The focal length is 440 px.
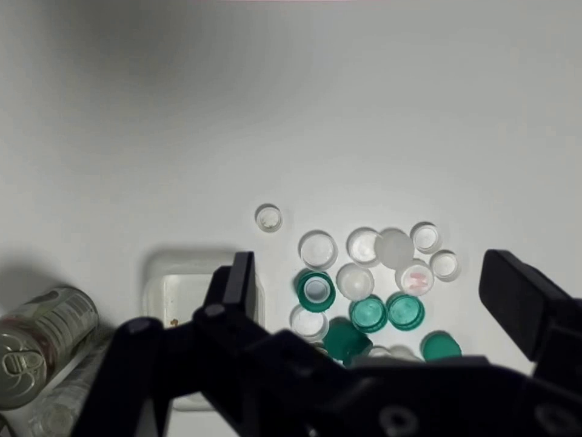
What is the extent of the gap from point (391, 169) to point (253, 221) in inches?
5.95

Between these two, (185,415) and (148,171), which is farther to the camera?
(185,415)

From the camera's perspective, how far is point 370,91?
1.456ft

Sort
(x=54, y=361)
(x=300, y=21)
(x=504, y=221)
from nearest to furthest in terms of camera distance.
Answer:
(x=54, y=361)
(x=300, y=21)
(x=504, y=221)

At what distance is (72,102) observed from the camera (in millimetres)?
433

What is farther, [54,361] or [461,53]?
[461,53]

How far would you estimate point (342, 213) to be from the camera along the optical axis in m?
0.458

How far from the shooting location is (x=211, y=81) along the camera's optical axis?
43.5 cm

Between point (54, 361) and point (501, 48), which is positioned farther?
point (501, 48)

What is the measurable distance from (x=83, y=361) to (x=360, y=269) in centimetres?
27.8

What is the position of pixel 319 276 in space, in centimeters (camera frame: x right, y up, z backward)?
(2.9, -6.0, -45.9)

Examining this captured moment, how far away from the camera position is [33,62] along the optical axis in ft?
1.402

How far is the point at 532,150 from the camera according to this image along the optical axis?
1.503ft

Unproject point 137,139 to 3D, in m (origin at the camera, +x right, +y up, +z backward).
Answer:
(-0.151, 0.077, -0.440)

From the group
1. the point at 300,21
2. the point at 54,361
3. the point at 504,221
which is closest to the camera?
the point at 54,361

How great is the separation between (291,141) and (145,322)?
13.95 inches

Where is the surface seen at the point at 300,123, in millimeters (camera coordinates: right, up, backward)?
(9, 95, -445)

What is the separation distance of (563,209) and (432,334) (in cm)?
19.1

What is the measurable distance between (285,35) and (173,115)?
13.5 centimetres

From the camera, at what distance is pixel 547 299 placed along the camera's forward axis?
0.130 metres

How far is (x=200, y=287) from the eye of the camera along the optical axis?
0.460 m

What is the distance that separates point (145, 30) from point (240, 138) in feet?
0.439

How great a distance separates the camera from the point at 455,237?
1.529 ft
